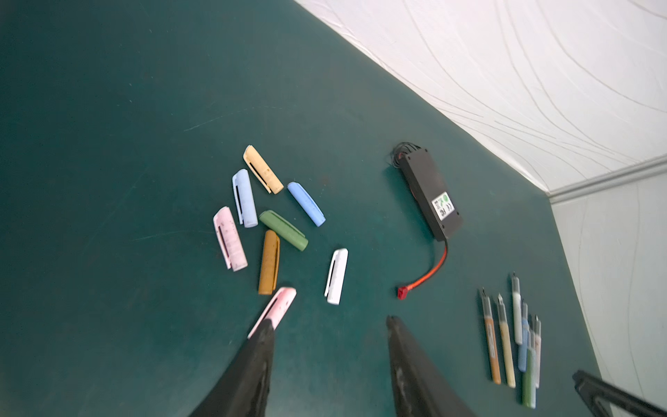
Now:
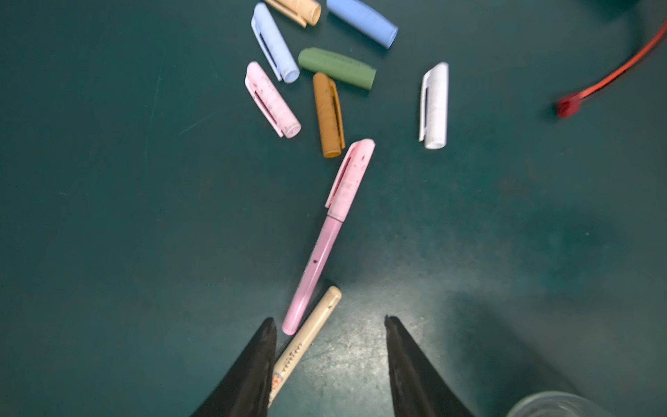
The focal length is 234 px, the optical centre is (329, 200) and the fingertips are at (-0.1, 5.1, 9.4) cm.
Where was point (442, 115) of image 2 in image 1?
[339, 282]
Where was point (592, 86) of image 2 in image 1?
[413, 283]
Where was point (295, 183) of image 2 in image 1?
[227, 311]
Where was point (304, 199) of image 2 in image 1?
[230, 326]
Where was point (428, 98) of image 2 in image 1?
[334, 268]
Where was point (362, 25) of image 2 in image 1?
[306, 207]
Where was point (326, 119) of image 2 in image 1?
[268, 266]
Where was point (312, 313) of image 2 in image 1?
out of view
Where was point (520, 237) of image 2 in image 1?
[371, 379]
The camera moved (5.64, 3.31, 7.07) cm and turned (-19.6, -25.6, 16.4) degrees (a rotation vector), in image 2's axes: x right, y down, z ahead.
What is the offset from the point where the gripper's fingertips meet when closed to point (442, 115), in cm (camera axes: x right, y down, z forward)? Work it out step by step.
Same point in image 1: (339, 282)
Lens distortion: small, but non-square pixels can throw off triangulation
Depth ≈ 16.9 cm
Right of the camera ≈ 8.2 cm
Down from the camera ≈ -5.8 cm
From the fingertips = (right, down, depth) - fingertips = (8.2, -5.8, 16.9) - (-0.1, 5.1, 9.4) = (8.3, -10.9, 7.5) cm
Between the fingers? no
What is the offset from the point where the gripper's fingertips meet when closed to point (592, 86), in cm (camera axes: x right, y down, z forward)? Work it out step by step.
Same point in image 1: (413, 283)
Lens distortion: small, but non-square pixels can throw off triangulation
Depth ≈ 17.5 cm
Right of the camera ≈ 19.8 cm
Down from the camera ≈ -8.0 cm
From the fingertips = (right, down, depth) - fingertips = (19.8, -8.0, 17.5) - (-0.1, 5.1, 9.4) = (19.9, -13.1, 8.1) cm
Between the fingers? no
